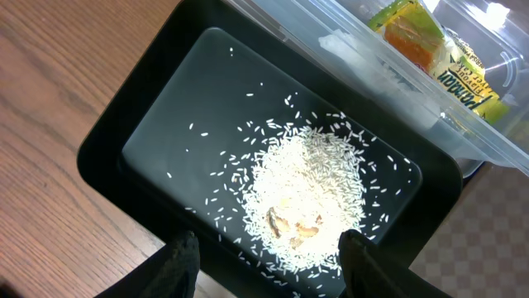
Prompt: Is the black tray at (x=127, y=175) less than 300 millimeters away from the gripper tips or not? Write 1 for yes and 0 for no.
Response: 1

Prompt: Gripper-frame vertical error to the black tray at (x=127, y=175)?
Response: 64 millimeters down

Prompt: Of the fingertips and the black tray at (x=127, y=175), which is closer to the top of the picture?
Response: the black tray at (x=127, y=175)

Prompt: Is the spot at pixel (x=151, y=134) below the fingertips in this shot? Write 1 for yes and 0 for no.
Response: 0

